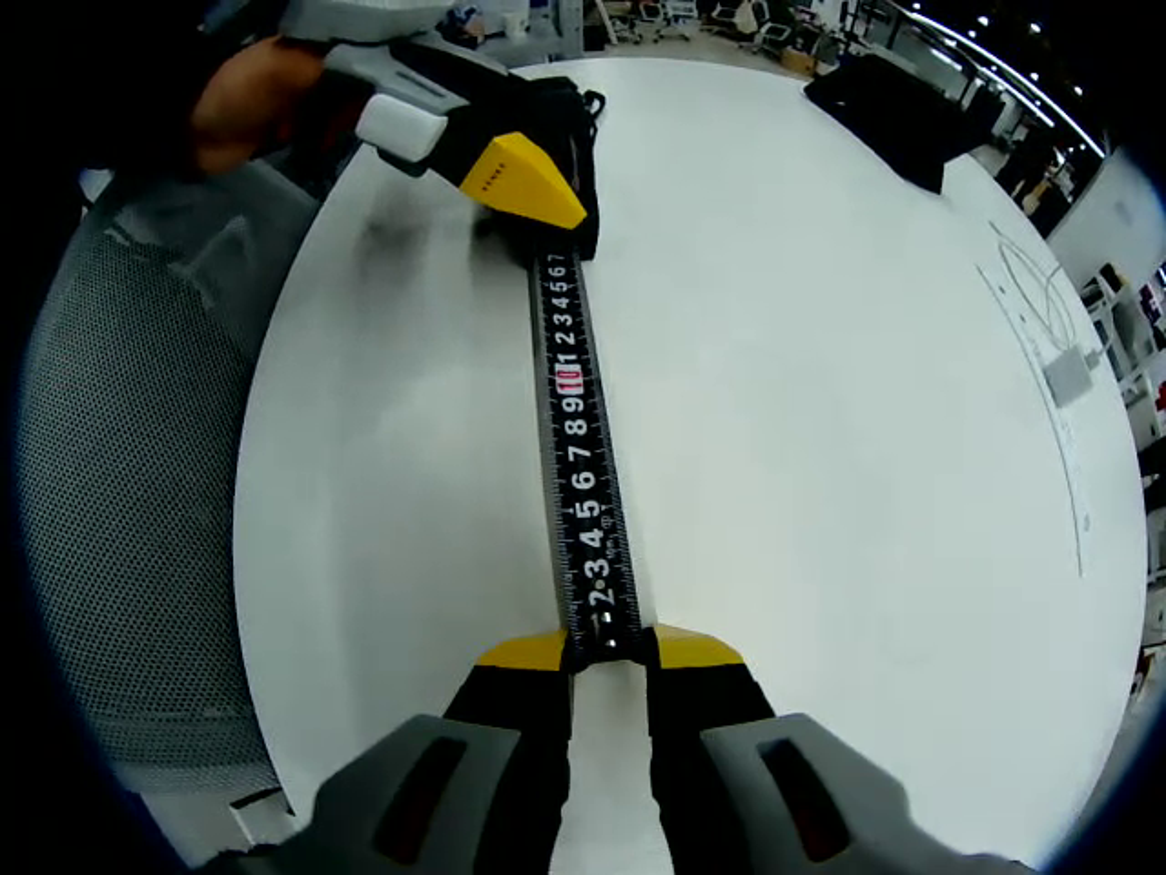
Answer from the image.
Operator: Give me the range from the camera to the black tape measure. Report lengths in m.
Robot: 0.122
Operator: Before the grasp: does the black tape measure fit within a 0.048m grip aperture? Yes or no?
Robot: Yes
